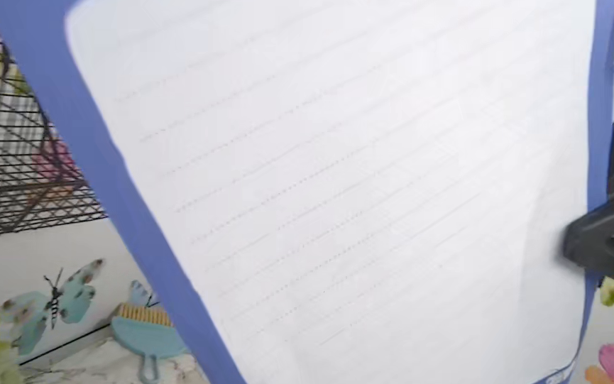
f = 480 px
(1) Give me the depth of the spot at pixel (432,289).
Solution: About 16.6 cm.
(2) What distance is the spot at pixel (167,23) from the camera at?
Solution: About 10.1 cm.
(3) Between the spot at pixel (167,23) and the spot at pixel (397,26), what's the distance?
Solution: About 5.9 cm.
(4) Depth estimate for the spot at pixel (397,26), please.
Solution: About 12.7 cm.
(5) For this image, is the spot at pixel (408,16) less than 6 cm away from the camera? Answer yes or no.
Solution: No.
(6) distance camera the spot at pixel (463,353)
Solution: About 18.5 cm.
